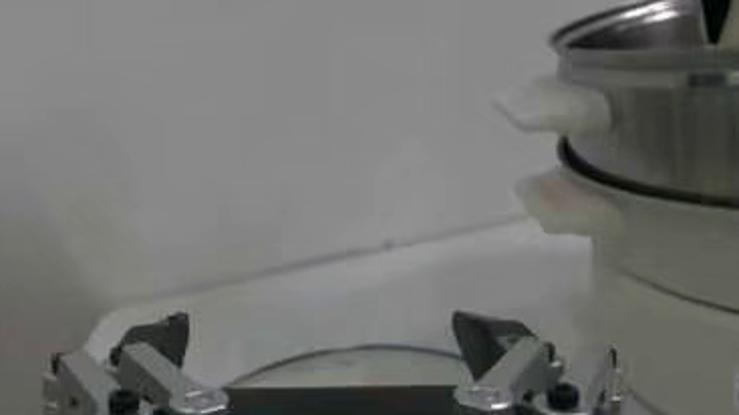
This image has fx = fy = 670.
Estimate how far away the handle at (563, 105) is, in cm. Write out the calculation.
Actual span ~ 6.4 cm
Edge pixels: (496, 105), (609, 105)
Span in the image = 609 - 496 = 113 px
Distance from the camera = focal length * actual span / span in the image = 670 * 6.4 / 113 = 37.9 cm
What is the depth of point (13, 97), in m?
0.703
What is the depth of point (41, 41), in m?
0.686
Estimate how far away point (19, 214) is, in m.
0.738
